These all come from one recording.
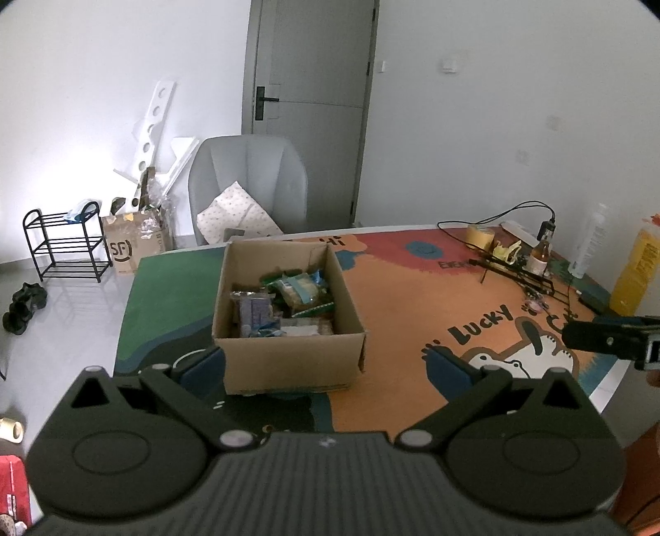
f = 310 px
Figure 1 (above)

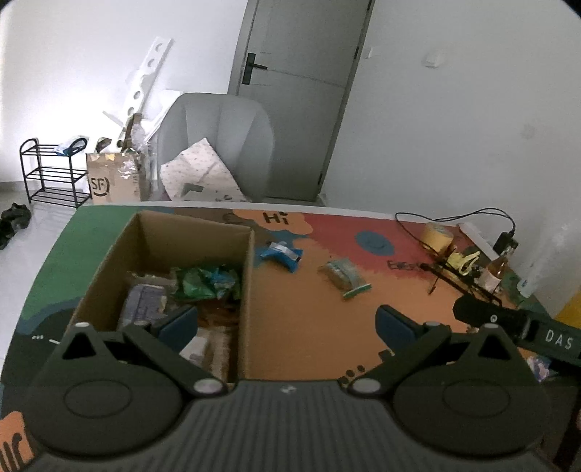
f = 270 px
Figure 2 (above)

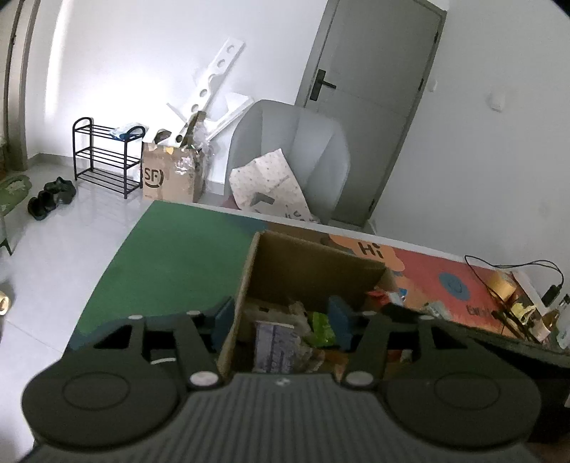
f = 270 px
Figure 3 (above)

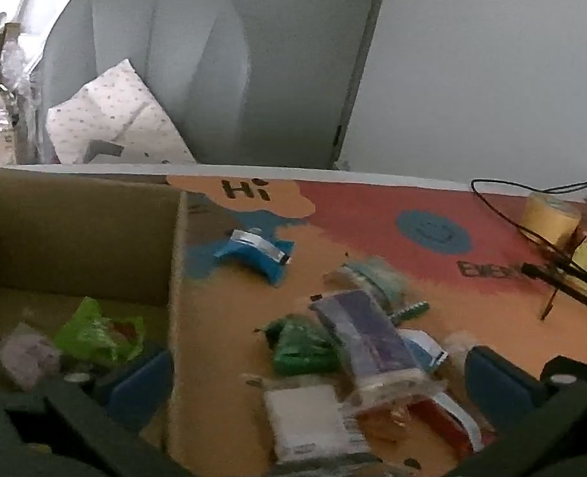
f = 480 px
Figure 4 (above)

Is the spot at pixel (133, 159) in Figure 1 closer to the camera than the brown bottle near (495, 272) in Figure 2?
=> no
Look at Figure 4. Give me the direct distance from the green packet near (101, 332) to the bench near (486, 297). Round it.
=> 0.4 m
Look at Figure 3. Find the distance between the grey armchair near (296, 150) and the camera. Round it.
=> 1.0 m
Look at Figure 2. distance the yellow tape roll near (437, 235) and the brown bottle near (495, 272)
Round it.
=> 0.2 m
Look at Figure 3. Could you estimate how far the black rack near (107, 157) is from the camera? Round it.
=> 1.8 m
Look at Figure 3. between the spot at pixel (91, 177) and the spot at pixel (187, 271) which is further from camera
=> the spot at pixel (91, 177)
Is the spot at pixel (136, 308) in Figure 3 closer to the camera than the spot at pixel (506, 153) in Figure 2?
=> yes
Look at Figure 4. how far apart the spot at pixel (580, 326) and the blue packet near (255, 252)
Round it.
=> 0.3 m
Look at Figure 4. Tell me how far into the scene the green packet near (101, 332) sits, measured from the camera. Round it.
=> 0.3 m
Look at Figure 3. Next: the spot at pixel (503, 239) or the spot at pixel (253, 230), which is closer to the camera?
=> the spot at pixel (253, 230)
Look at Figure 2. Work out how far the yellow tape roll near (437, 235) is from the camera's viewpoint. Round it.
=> 0.6 m
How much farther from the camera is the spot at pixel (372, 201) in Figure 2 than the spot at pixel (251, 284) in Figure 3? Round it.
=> 1.3 m
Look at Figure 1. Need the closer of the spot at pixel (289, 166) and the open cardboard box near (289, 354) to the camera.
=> the open cardboard box near (289, 354)
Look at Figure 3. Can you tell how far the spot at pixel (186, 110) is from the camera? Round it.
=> 1.5 m
